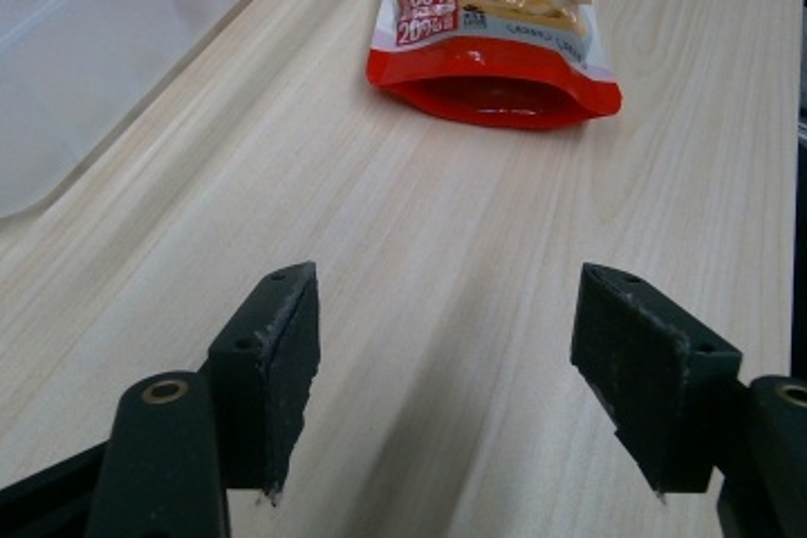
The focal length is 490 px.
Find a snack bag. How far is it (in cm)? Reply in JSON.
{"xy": [494, 61], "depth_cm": 15.9}
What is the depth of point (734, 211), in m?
0.175
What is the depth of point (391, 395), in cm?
12.9
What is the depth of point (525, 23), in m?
0.164
